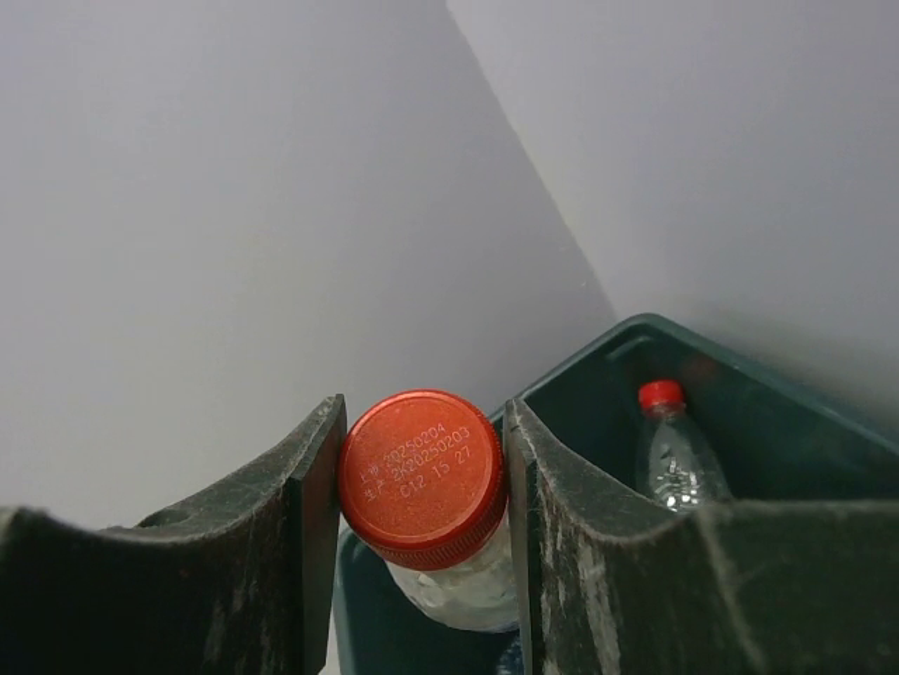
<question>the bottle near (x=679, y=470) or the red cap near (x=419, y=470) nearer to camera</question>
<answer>the red cap</answer>
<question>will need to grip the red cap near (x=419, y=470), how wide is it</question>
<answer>3.5cm</answer>
